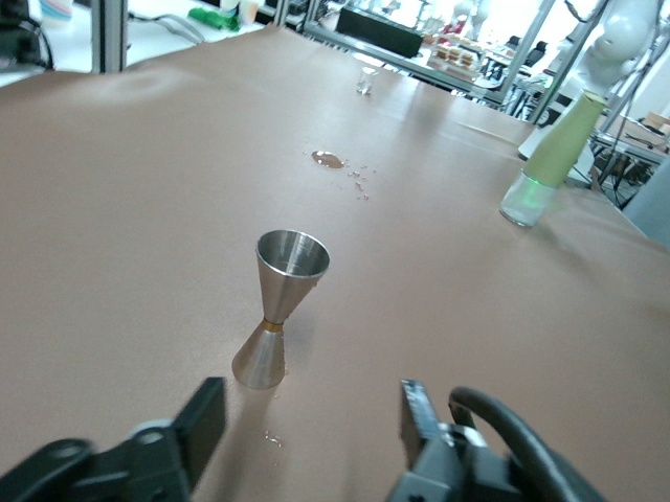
How do I reposition the tool tip sideways and up or down so it's aimed at the jigger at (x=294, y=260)? No need to be exact.
=> 1 inch left, 2 inches up
Along the tool's pointing axis, how far past the tip is the jigger? No need to be exact.
=> 4 inches
